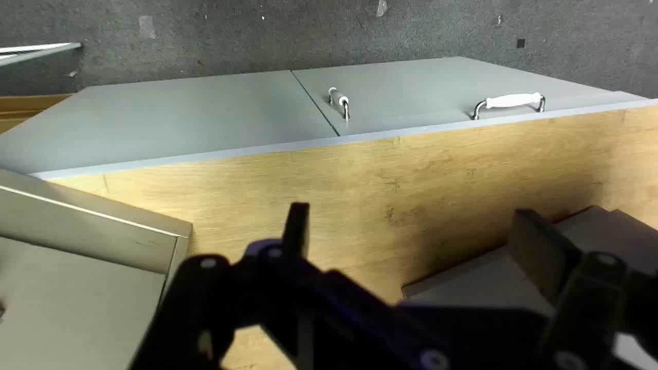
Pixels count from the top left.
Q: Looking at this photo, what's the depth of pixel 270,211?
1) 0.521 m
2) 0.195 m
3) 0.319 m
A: 1)
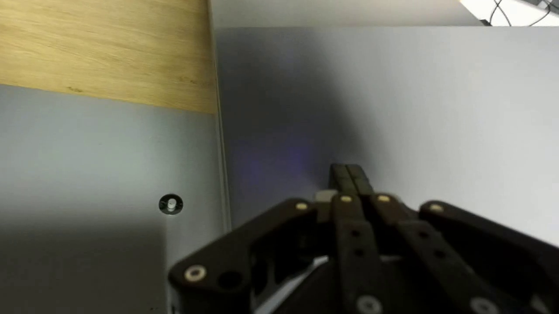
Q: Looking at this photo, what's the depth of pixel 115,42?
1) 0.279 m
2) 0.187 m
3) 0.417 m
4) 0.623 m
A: 4)
